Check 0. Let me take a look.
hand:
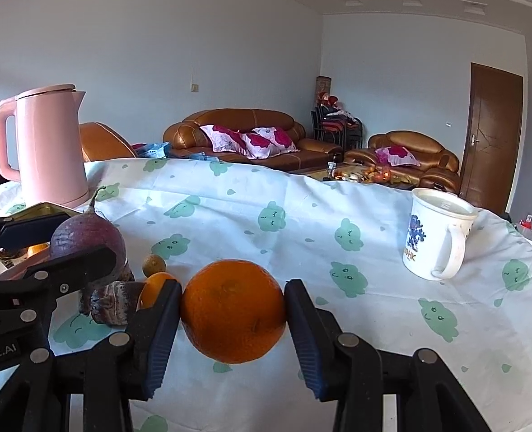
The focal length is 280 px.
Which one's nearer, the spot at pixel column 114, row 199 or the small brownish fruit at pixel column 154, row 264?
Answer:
the small brownish fruit at pixel column 154, row 264
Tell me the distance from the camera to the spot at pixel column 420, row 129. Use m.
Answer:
3.5 m
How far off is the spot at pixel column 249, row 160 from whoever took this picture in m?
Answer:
2.5 m
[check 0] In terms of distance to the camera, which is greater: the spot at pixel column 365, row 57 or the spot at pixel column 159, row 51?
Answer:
the spot at pixel column 365, row 57
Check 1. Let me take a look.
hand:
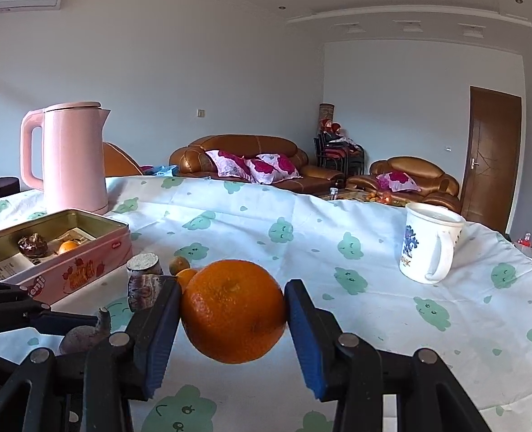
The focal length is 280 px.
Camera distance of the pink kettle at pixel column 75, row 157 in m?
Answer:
0.4 m
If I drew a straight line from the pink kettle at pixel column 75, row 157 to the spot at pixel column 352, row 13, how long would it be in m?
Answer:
4.1 m
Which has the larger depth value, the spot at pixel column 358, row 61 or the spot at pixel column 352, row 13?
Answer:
the spot at pixel column 358, row 61
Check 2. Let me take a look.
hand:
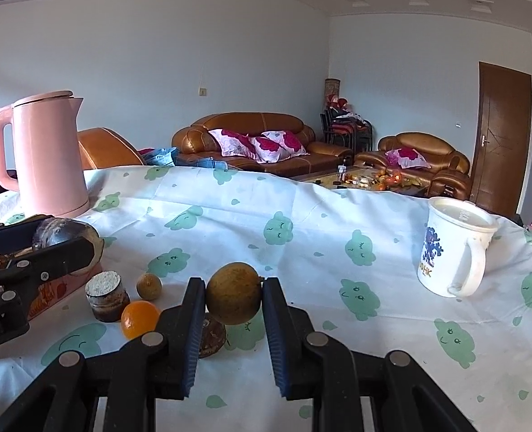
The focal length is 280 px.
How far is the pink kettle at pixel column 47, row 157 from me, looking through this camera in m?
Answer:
0.3 m
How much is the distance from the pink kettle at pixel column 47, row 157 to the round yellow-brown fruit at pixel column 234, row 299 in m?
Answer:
0.4 m
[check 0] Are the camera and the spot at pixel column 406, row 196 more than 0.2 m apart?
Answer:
yes
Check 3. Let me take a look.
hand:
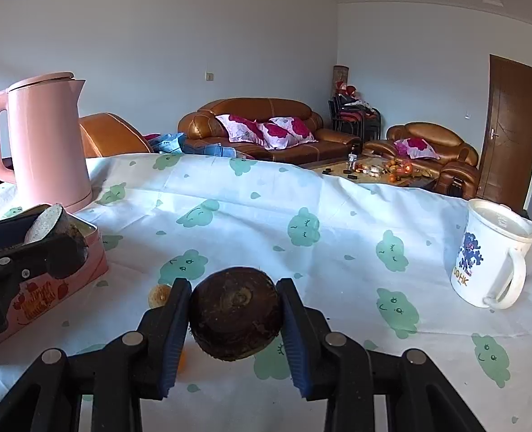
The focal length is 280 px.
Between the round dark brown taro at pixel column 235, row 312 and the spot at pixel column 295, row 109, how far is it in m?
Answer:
3.6 m
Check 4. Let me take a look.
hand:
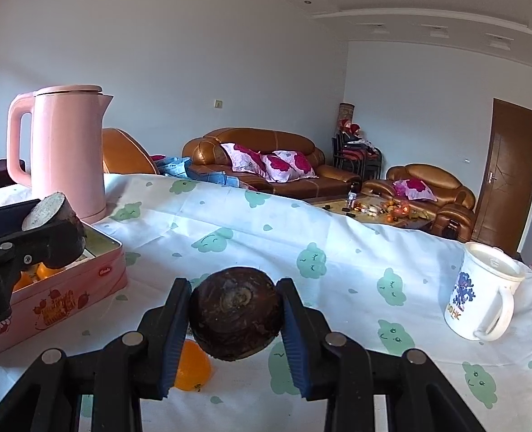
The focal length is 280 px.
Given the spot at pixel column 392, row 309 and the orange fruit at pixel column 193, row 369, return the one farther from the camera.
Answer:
the spot at pixel column 392, row 309
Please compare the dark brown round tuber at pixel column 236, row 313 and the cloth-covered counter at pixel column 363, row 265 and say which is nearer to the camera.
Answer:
the dark brown round tuber
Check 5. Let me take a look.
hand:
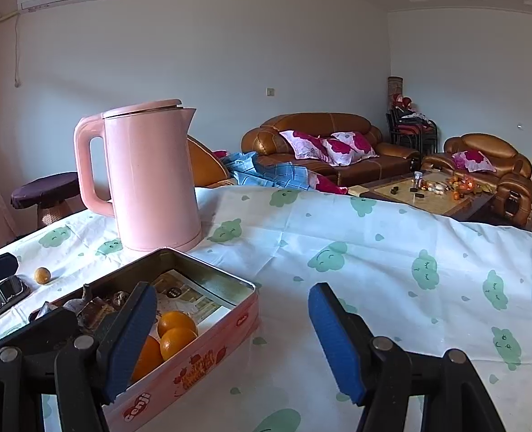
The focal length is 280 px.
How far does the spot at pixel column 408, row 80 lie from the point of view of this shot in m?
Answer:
3.7 m
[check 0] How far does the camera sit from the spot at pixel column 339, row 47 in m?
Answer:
4.0 m
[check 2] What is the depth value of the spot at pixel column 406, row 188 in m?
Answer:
2.0 m
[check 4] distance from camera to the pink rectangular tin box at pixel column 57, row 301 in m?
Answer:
0.2 m
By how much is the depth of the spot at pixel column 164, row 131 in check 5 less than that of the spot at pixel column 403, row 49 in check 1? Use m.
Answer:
3.1 m
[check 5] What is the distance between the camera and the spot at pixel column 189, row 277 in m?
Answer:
0.3 m
